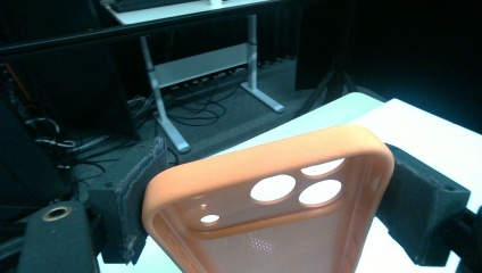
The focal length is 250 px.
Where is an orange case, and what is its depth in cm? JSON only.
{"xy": [283, 232], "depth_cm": 9.2}
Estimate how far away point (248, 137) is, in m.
1.55
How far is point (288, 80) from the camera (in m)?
2.12
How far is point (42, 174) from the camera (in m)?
1.04
